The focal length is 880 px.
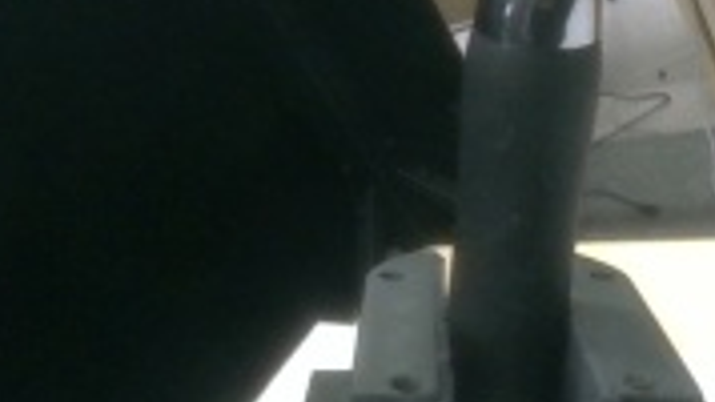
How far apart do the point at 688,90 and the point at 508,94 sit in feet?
6.398

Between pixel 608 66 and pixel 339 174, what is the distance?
3.239 ft

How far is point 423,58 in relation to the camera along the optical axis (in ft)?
4.429

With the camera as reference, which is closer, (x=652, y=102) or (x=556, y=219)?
(x=556, y=219)

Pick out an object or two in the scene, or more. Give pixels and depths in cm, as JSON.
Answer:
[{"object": "black pen", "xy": [524, 122], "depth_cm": 7.9}]

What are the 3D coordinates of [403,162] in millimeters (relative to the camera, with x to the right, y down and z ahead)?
(81, -62, 1479)

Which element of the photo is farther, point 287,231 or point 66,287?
point 287,231

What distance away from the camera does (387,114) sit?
1437 millimetres

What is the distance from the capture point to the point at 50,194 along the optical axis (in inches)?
47.87

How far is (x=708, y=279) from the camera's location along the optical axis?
44.0cm

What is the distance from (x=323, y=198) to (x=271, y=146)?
13.2 cm

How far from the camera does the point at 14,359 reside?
1.171 metres

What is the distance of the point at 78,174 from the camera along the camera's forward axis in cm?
124.1

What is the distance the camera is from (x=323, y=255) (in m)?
1.493

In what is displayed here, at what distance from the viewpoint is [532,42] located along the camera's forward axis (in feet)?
0.254

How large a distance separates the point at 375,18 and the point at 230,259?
0.433 metres

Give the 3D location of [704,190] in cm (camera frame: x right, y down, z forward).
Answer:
(66.1, -1.9, 162.2)

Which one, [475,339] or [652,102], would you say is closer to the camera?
[475,339]
